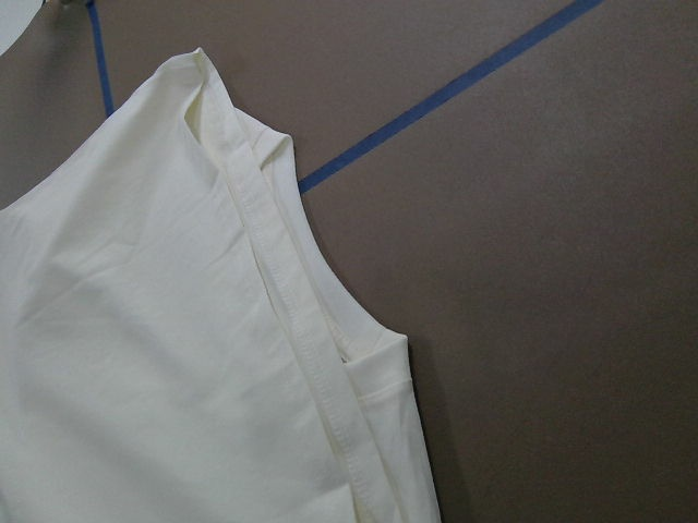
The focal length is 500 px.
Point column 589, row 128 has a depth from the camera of 25.7 cm.
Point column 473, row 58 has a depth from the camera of 29.9 cm.
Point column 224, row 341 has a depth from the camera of 32.3 cm.
